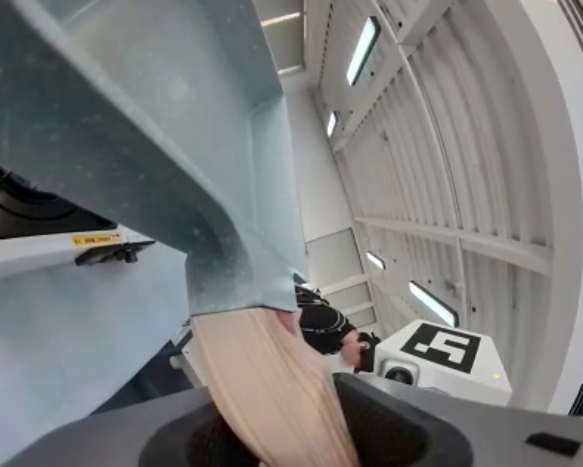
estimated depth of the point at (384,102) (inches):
110.3
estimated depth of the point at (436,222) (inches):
97.2
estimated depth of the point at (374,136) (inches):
138.8
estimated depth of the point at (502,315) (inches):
59.4
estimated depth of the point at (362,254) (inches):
211.8
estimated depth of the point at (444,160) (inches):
77.4
